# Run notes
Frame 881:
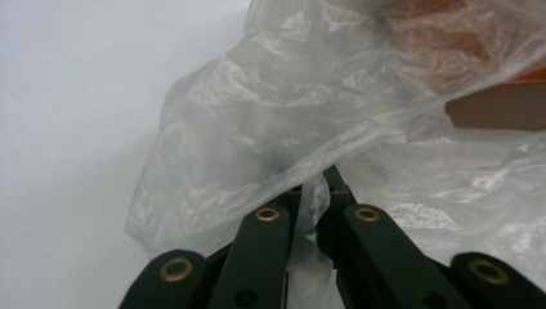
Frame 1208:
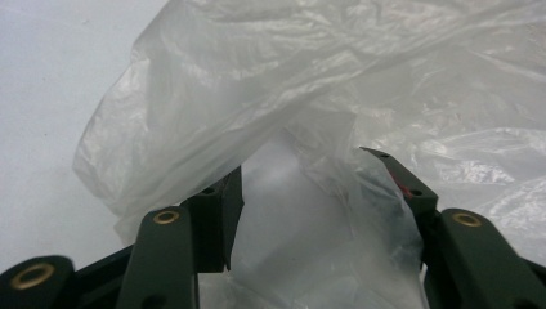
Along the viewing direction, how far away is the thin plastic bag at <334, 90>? 5.1 inches.
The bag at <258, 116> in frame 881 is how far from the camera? Somewhere near 4.5 inches.
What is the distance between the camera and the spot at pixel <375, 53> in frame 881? That's 5.1 inches.
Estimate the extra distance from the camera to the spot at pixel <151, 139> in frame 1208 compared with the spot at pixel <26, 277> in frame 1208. Just about 2.0 inches.
